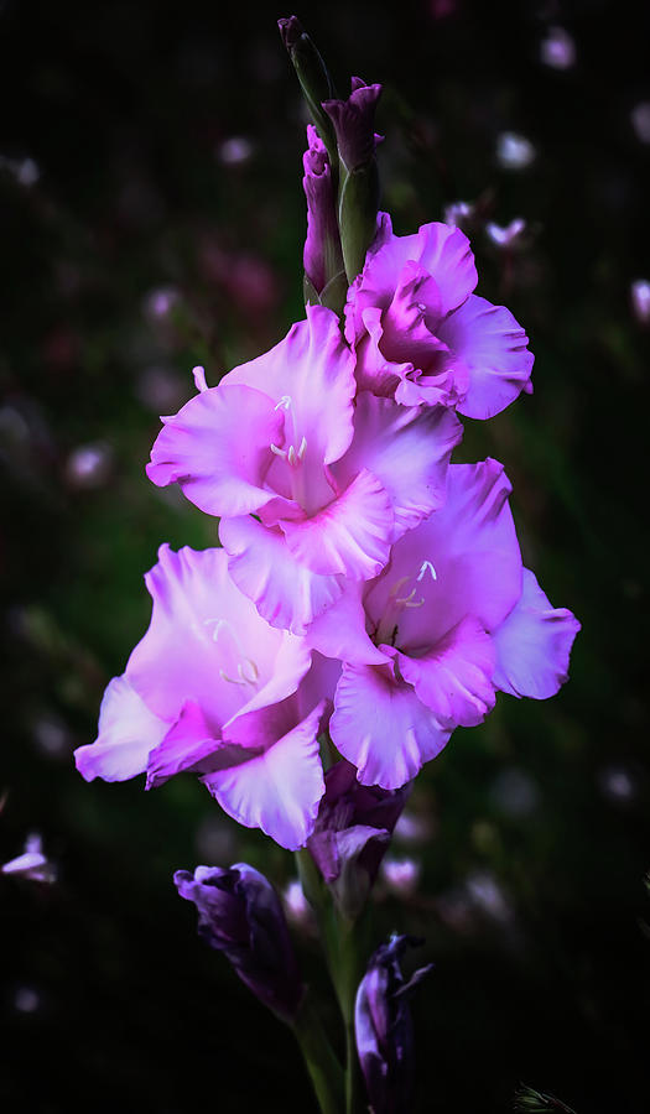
Question: Guess how far the pink gladiolus bloom at pixel (x=306, y=469) is from the lens. Measure in m. Leave out the unit.
Answer: 0.442

Question: Give me the depth of the purple-tinged bud sheath at pixel (x=355, y=172). Measure in m. Leave out the unit.
Answer: 0.425

Question: What's the depth to the purple flower bud at pixel (x=320, y=215), in m? Leave out the unit.
Answer: 0.433

Question: Find the distance between the purple bud at base at pixel (x=247, y=931) and the camera. Measure in m. Leave out the unit.
Answer: 0.454

Question: Find the depth of the ruffled pink petal at pixel (x=456, y=561). Measure in m. Leave out the unit.
Answer: 0.443

Question: Determine whether the point at (x=334, y=254) is located at a distance greater than 0.9 m from the camera.
Answer: No

